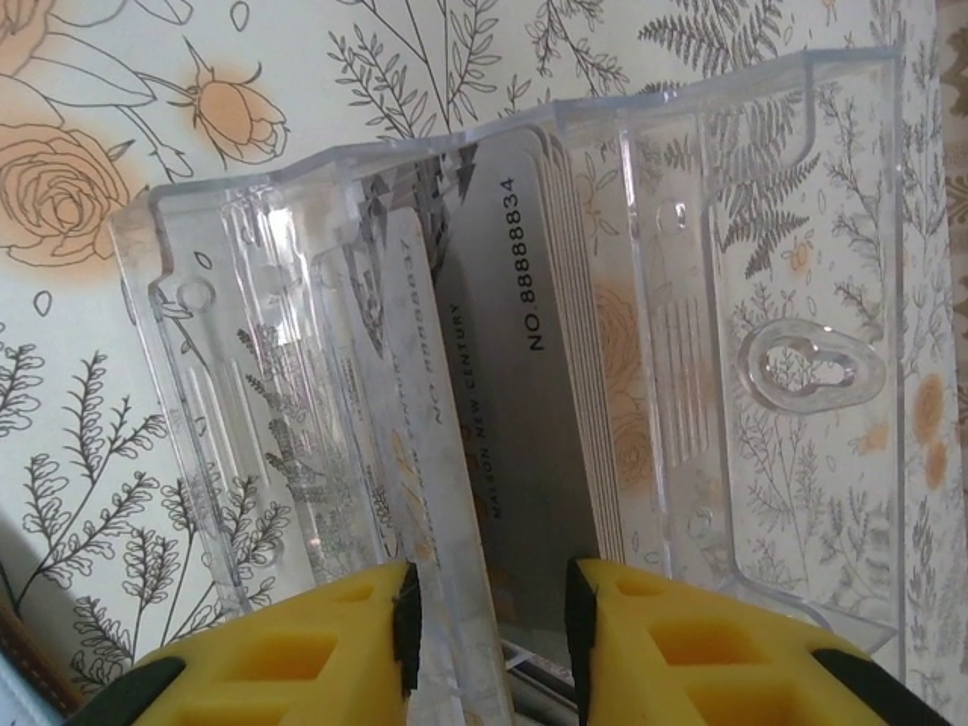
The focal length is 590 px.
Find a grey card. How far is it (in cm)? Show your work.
Pixel: (522, 409)
Opposite edges: (478, 143), (546, 629)
Apparent span = sqrt((546 - 478)**2 + (629 - 143)**2) = 491 px
Actual span ~ 8.1 cm
Depth = focal length * actual span / apparent span = 590 * 8.1 / 491 = 9.7 cm
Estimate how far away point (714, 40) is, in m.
0.208
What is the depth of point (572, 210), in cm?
8.3
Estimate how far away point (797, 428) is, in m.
0.264
